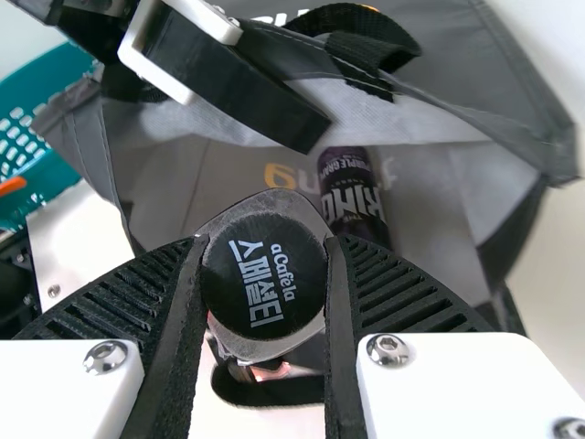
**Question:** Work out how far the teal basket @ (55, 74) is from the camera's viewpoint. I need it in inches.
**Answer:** Along the camera's viewing axis, the teal basket @ (55, 74) is 23.7 inches out.

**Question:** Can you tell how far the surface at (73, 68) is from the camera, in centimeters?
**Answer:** The surface at (73, 68) is at a depth of 60.8 centimeters.

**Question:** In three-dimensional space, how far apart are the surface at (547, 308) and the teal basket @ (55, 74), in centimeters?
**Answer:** distance from the surface at (547, 308) to the teal basket @ (55, 74) is roughly 75.6 centimeters

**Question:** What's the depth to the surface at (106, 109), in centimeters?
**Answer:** Looking through the camera, the surface at (106, 109) is about 19.5 centimeters away.

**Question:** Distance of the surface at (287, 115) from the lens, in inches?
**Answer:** Relative to the camera, the surface at (287, 115) sits at a depth of 6.7 inches.

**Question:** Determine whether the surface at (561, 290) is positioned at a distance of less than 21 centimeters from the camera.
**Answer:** No.

